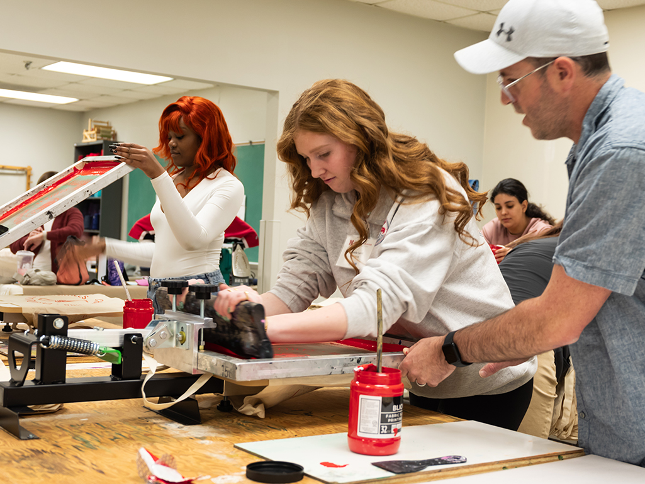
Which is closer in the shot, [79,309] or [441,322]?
[441,322]

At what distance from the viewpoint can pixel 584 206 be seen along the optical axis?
1089 millimetres

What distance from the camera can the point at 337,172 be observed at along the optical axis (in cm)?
159

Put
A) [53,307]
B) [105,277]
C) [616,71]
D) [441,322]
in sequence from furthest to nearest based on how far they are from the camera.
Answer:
[616,71] > [105,277] > [53,307] > [441,322]

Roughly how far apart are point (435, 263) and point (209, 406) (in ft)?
1.70

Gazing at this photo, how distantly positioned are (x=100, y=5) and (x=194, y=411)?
4225 millimetres

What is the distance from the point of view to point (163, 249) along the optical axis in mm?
2577

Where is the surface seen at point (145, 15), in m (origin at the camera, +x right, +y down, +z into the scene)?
(-1.16, -1.50, 5.16)

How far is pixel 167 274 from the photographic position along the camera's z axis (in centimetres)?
259

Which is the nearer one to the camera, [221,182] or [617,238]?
[617,238]

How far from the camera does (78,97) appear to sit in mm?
9592

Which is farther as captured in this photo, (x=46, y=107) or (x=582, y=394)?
(x=46, y=107)

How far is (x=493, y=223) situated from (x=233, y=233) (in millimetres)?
2215

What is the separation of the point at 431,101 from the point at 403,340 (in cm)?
513

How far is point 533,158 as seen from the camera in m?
6.26

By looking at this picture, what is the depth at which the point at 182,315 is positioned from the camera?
1441 millimetres

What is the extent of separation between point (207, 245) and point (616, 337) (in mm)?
1641

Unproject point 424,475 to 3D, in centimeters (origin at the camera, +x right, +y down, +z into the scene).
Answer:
(15, 33, 109)

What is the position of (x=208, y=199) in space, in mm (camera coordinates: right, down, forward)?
(-375, -139, 2567)

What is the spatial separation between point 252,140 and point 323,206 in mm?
5352

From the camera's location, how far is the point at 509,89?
50.0 inches

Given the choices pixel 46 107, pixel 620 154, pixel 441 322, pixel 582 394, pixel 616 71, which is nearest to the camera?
pixel 620 154

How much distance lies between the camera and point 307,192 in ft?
5.81
